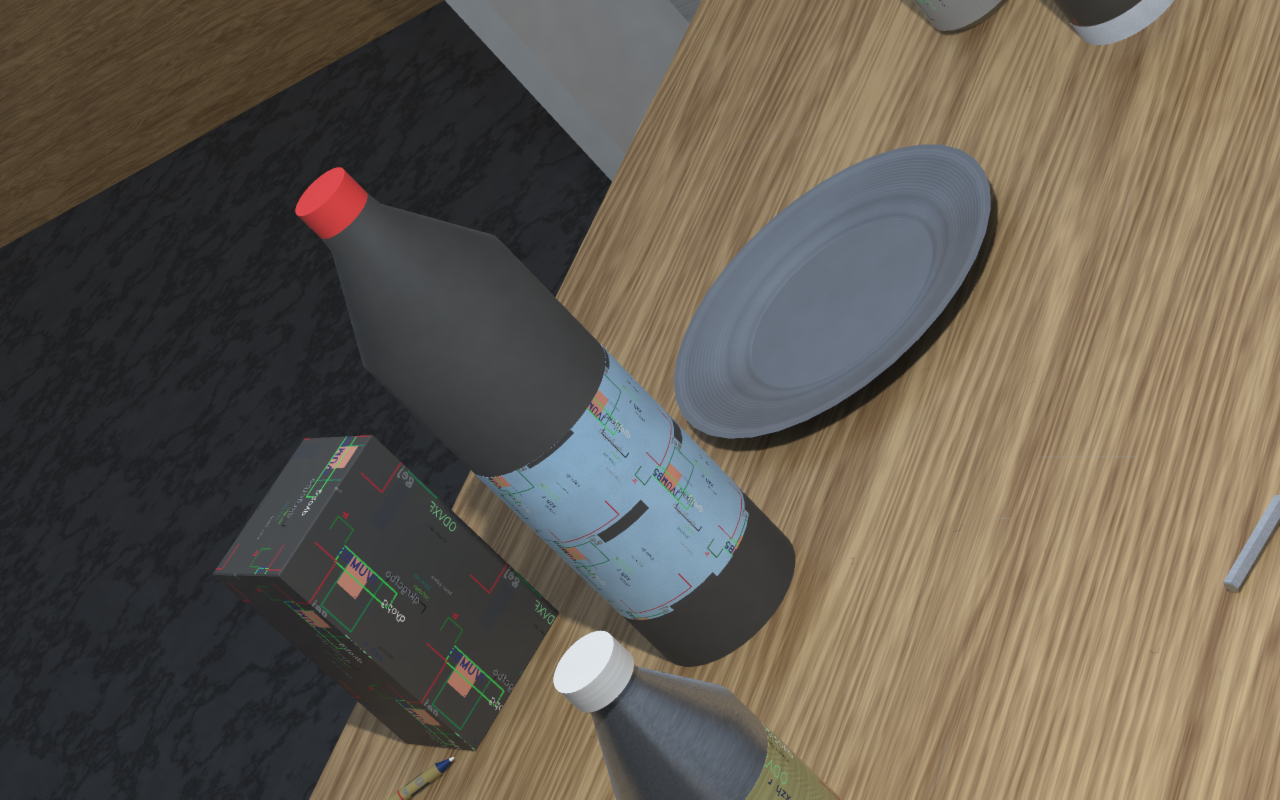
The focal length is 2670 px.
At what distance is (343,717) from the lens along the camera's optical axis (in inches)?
133.34

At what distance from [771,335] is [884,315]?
0.284 feet

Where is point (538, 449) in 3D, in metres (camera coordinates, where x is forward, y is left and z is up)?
(1.261, 0.048, -0.023)

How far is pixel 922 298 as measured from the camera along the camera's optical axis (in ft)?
4.678

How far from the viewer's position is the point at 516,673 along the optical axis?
4.747 ft

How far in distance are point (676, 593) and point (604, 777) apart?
103 mm

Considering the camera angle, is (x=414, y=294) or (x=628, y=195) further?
(x=628, y=195)

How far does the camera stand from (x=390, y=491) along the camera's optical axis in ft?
4.593

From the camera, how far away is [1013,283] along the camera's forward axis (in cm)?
139.4

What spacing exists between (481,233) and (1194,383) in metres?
0.340

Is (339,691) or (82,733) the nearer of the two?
(339,691)

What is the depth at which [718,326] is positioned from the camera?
1.540 metres

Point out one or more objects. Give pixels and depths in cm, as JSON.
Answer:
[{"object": "box", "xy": [388, 592], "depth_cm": 139.7}]

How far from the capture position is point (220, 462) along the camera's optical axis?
163.94 inches

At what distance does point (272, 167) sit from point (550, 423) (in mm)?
3722

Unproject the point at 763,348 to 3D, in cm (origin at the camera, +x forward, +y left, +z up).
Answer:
(150.7, -7.0, 2.9)

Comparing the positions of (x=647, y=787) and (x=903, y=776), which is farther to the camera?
(x=903, y=776)

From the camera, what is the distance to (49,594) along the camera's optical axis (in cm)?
425.3
